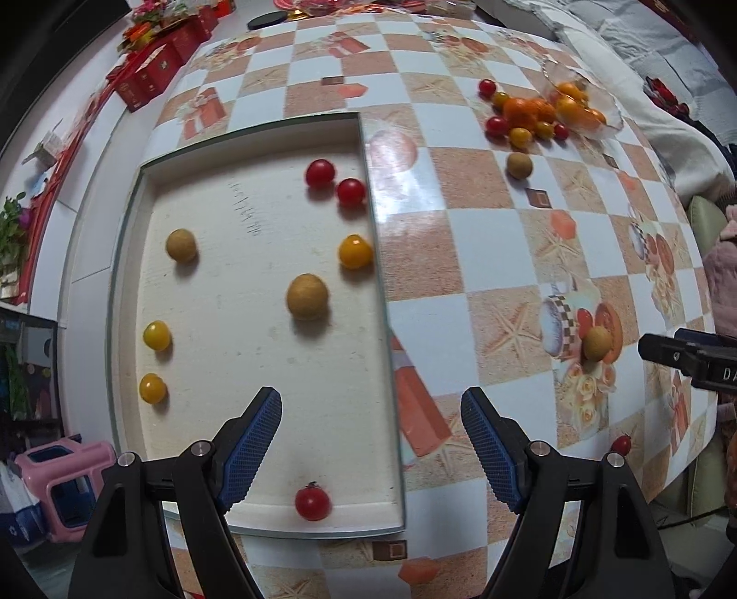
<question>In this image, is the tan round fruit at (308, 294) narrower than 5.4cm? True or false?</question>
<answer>True.</answer>
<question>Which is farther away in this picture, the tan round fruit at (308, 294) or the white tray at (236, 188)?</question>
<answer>white tray</answer>
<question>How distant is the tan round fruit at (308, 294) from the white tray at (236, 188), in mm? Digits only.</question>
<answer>126</answer>
